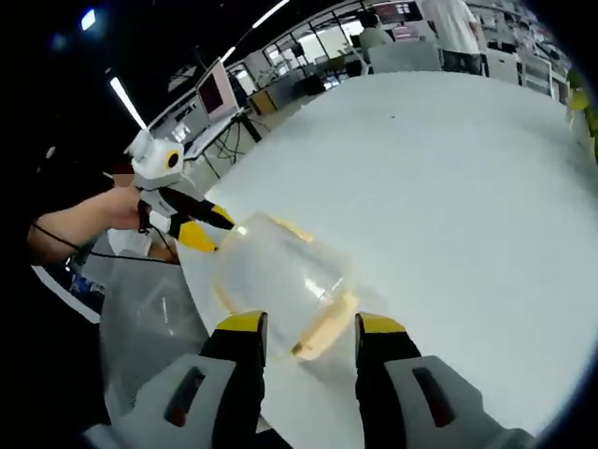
How far does point [458, 142] lie from the point of view of this shot, in centimeters?
25.9 cm

Which is nearer to the camera, would you say: point [382, 111] or point [197, 291]?
Point [197, 291]

Let me know the depth of point [349, 228]. Give it in centimeters.
26.4 cm

Can you measure point [197, 291] to point [319, 233], in centimeters?
26.5 cm

Check: point [386, 102] nearer than 30 cm to camera? Write 1 for yes and 0 for no.
0

How far is point [402, 242] from where the picture was taken, in centimeters?
21.5 cm

the depth at point [319, 233], in centimeters?
28.5 cm

